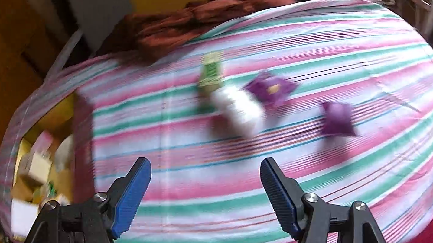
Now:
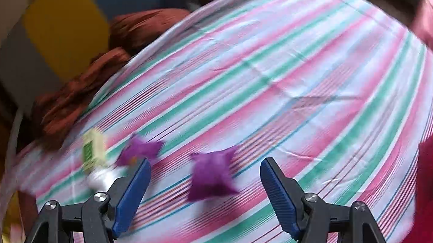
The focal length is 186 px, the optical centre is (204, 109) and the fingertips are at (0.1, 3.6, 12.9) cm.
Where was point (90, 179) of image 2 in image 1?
[215, 94]
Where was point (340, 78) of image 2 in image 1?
[411, 93]
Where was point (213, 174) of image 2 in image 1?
[345, 117]
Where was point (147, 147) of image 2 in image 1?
[284, 83]
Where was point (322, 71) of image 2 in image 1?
[401, 83]
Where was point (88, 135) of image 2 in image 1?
[209, 56]
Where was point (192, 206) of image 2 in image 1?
[316, 143]
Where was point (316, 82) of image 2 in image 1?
[397, 89]
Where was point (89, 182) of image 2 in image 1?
[213, 98]
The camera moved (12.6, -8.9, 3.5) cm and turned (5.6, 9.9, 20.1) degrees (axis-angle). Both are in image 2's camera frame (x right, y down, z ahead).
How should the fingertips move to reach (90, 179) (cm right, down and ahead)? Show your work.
In image 1: (215, 94)
Lens distortion: too large to triangulate
Estimated depth ≈ 20.5 cm
Right of the camera ≈ -15.4 cm
Down from the camera ≈ 9.5 cm
From the fingertips = (right, down, depth) − fingertips = (-15.4, 9.5, 20.5) − (0.1, 3.6, 12.9) = (-15.5, 5.9, 7.6) cm
Would closing now pinch that exact spot? no
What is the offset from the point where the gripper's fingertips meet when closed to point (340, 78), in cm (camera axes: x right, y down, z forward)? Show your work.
In image 1: (411, 93)
Lens distortion: too large to triangulate
Estimated depth ≈ 21.1 cm
Right of the camera ≈ 19.2 cm
Down from the camera ≈ -4.5 cm
From the fingertips = (right, down, depth) − fingertips = (19.2, -4.5, 21.1) − (0.1, 3.6, 12.9) = (19.1, -8.1, 8.2) cm
Would closing now pinch that exact spot? no
